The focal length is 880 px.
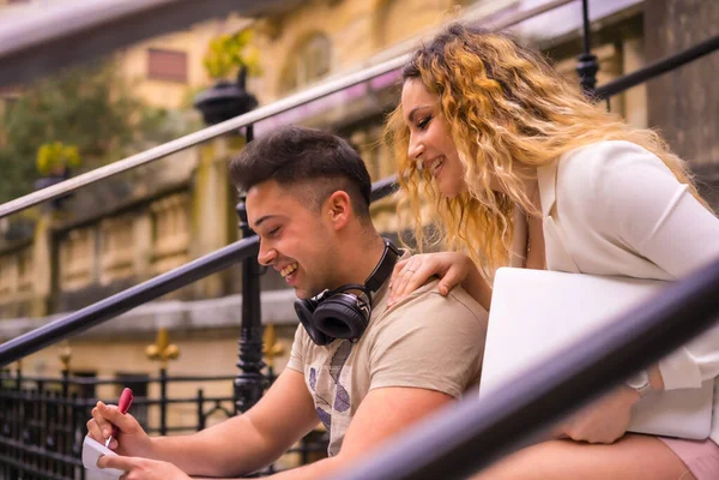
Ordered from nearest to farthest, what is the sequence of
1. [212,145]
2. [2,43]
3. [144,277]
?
1. [2,43]
2. [212,145]
3. [144,277]

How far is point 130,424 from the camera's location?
6.40 ft

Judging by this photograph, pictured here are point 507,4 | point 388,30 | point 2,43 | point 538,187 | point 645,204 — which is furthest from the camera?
point 388,30

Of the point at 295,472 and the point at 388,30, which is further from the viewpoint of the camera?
the point at 388,30

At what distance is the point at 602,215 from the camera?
150cm

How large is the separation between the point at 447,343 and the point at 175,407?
9888mm

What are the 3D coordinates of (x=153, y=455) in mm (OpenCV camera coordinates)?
(-464, 486, 1983)

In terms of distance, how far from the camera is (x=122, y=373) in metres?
10.9

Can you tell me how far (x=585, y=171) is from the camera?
152 cm

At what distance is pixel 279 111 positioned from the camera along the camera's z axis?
2834mm

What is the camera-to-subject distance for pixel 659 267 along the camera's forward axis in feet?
4.85

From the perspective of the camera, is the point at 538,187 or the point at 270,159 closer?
the point at 538,187

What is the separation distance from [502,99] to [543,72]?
137 millimetres

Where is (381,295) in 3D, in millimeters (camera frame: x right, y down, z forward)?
(50, 126, 1991)

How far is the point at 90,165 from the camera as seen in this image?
20.4m

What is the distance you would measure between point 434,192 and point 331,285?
1.11 feet

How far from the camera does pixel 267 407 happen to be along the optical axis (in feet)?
7.14

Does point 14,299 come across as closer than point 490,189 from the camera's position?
No

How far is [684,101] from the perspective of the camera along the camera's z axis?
14.6ft

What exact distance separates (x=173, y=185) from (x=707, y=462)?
9.35 meters

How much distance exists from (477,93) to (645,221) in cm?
47

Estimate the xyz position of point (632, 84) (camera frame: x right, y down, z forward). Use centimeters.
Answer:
(95, -54, 306)

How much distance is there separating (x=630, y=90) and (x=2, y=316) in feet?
44.4
